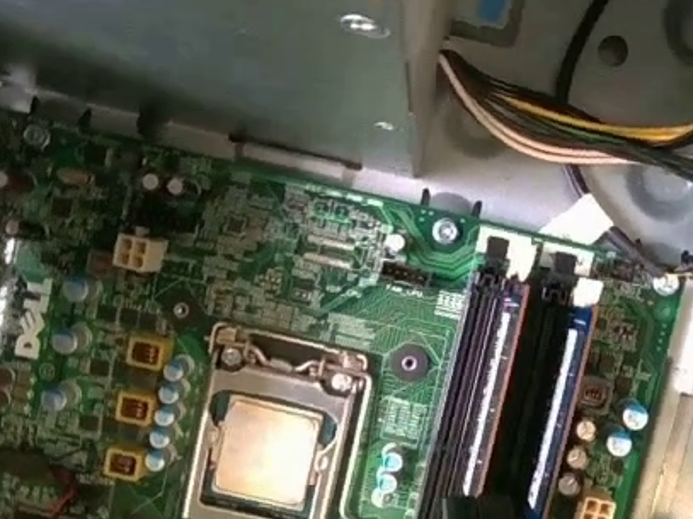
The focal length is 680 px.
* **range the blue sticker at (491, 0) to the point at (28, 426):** 8.1 inches
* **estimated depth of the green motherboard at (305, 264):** 8.6 inches
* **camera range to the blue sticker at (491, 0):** 8.7 inches
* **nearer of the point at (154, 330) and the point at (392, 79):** The point at (392, 79)
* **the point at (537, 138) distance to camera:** 8.1 inches
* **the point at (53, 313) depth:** 8.9 inches
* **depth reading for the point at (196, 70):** 5.5 inches
